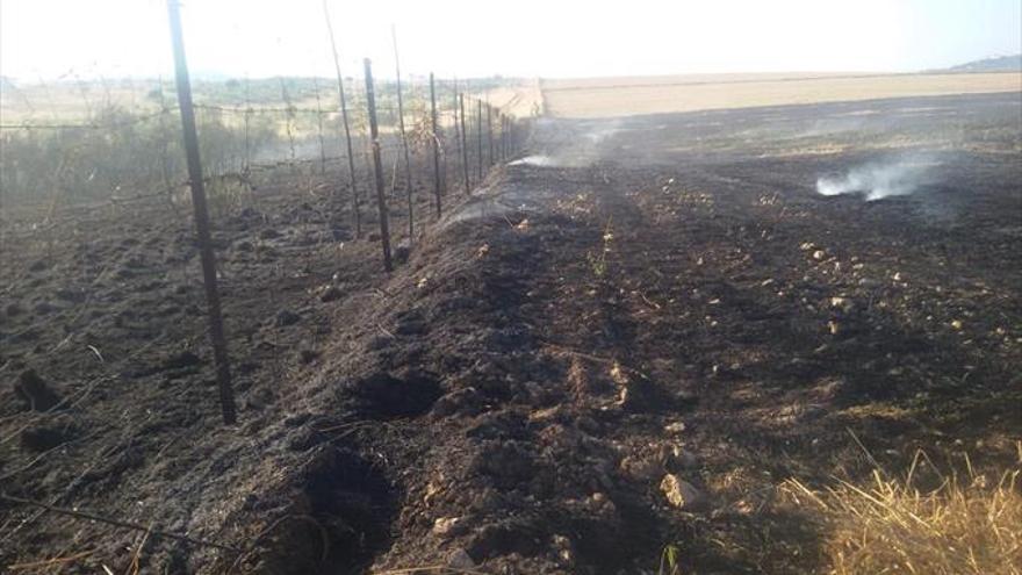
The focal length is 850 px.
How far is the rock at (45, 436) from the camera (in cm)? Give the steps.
Edge pixels: (18, 444), (78, 428)
Actual size ≈ 34.8 cm
Apparent size = √((78 - 18)² + (444 - 428)²) = 62 px
Depth = focal length · actual size / apparent size = 850 · 34.8 / 62 = 477.1 cm
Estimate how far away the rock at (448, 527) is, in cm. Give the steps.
Edge pixels: (432, 525), (465, 525)
Actual size ≈ 13.0 cm
Apparent size = 465 - 432 = 33 px
Depth = focal length · actual size / apparent size = 850 · 13.0 / 33 = 334.8 cm
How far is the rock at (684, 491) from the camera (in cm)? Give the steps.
Edge pixels: (661, 480), (704, 505)
Actual size ≈ 22.0 cm
Apparent size = √((704 - 661)² + (505 - 480)²) = 50 px
Depth = focal length · actual size / apparent size = 850 · 22.0 / 50 = 374.0 cm
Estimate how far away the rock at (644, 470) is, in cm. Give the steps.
Edge pixels: (620, 468), (663, 470)
Actual size ≈ 20.0 cm
Apparent size = √((663 - 620)² + (470 - 468)²) = 43 px
Depth = focal length · actual size / apparent size = 850 · 20.0 / 43 = 395.3 cm
